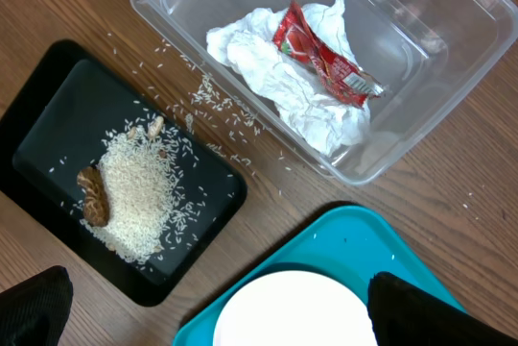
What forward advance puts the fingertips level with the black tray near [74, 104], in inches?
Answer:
The black tray near [74, 104]: 11.9 inches.
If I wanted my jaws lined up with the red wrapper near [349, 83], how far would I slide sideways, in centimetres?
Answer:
12.3 centimetres right, approximately.
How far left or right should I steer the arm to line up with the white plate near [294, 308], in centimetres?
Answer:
From here, 8.3 centimetres right.
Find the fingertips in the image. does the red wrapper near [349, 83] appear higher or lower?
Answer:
In the image, the red wrapper near [349, 83] appears higher than the fingertips.
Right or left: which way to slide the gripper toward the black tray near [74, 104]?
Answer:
Should be left.
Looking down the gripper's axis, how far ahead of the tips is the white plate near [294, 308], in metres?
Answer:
0.186 metres in the pointing direction.
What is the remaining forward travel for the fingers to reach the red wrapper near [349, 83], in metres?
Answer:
The red wrapper near [349, 83]: 0.238 metres.
